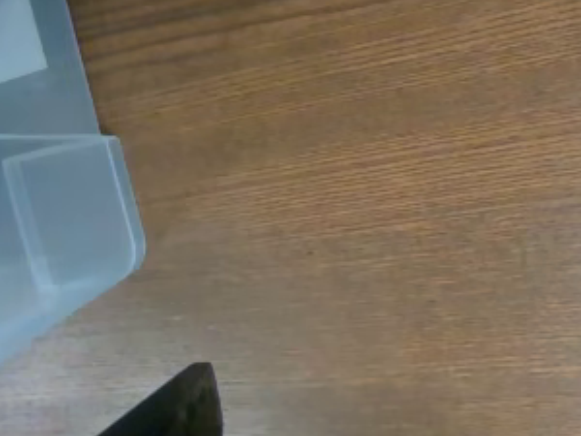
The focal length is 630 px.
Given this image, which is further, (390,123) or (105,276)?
(105,276)

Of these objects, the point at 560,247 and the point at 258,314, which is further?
the point at 258,314

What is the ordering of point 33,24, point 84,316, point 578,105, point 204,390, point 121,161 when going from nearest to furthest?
point 204,390 < point 578,105 < point 33,24 < point 121,161 < point 84,316

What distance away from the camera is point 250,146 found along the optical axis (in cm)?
31.3

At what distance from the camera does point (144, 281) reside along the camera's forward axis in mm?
354

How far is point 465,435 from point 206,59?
0.727ft

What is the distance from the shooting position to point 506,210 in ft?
0.892

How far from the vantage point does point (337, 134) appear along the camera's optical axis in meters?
0.295

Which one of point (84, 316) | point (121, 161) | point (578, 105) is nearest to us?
point (578, 105)

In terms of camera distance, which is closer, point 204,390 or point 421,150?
point 204,390

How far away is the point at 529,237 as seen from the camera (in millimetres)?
271

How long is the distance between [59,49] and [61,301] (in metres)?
0.123

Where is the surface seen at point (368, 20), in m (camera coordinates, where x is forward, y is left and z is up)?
(0.277, -0.036, 0.090)

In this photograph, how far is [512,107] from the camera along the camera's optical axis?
261mm

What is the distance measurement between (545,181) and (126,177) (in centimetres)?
21.0

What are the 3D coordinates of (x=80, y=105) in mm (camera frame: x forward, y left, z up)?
(333, 103, 57)

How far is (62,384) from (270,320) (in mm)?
137

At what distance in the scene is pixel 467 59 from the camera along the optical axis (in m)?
0.264

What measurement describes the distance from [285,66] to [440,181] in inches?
3.57

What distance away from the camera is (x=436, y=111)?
0.274 m

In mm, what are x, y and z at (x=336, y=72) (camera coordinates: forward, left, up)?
(289, -22, 68)

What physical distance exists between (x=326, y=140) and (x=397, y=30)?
0.061 meters

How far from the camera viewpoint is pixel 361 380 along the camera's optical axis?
1.043ft
